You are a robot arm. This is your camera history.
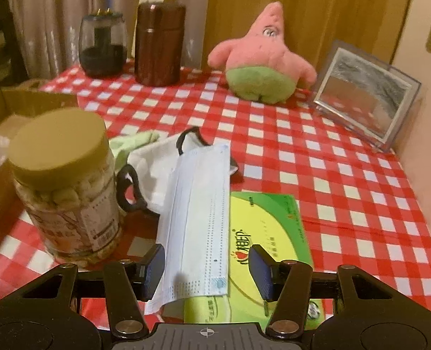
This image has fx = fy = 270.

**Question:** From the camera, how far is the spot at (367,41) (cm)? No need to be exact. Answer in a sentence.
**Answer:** I'd estimate 55 centimeters.

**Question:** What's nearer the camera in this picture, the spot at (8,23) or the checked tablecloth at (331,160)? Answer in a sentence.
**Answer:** The checked tablecloth at (331,160) is nearer the lens.

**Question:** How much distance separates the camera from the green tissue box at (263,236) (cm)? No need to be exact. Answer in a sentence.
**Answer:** It's about 20 centimeters away.

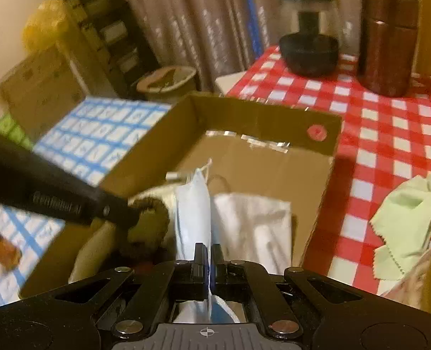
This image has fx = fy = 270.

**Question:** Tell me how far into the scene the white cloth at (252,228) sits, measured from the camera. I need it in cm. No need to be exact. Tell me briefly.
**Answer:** 23 centimeters.

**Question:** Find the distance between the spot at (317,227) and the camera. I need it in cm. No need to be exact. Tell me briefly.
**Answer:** Around 26 centimeters.

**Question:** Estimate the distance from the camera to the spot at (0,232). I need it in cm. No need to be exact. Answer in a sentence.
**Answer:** Its depth is about 78 centimeters.

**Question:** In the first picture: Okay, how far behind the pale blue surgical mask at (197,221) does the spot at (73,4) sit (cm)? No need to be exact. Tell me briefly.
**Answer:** 113 centimeters, approximately.

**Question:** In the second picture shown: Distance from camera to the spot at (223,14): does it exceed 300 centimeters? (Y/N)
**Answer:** N

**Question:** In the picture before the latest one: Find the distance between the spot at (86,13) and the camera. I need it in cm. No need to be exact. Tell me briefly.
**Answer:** Maybe 137 centimeters.

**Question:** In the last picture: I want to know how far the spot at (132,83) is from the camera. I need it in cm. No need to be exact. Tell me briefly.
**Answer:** About 199 centimeters.

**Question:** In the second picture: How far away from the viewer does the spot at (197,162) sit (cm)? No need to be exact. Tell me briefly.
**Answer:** Estimated at 36 centimeters.

